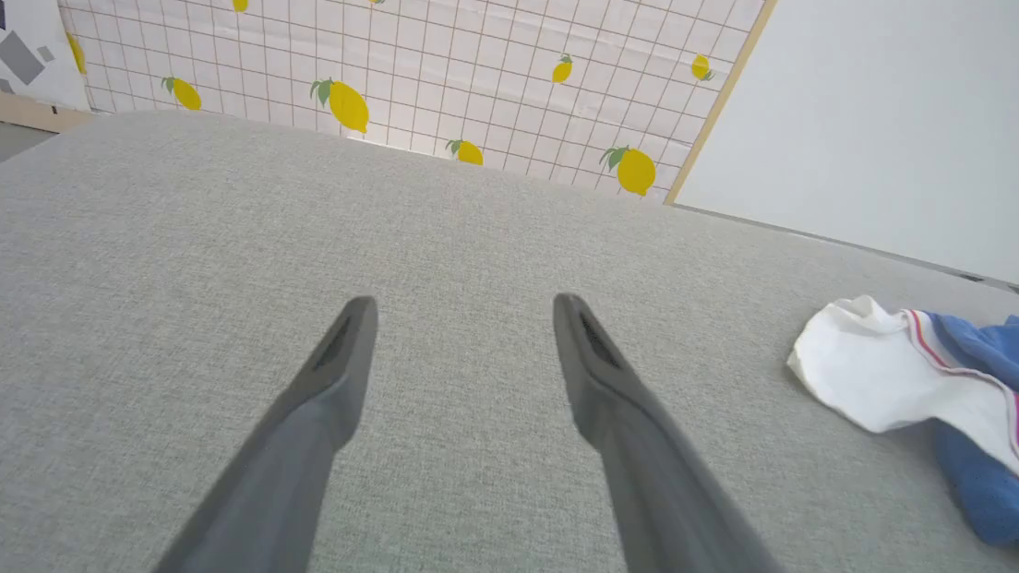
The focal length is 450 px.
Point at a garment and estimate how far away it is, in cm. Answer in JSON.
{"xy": [900, 386], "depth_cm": 24.9}
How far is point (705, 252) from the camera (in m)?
0.344
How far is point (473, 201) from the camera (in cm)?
34.6
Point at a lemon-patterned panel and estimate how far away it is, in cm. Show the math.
Pixel: (412, 54)
Edge pixels: (87, 81), (734, 81)
Size in the image = 734 - 87 = 647 px
True size ≈ 127.1 cm
Depth = focal length · true size / size in the image = 450 · 127.1 / 647 = 88.4 cm
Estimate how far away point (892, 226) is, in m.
1.096
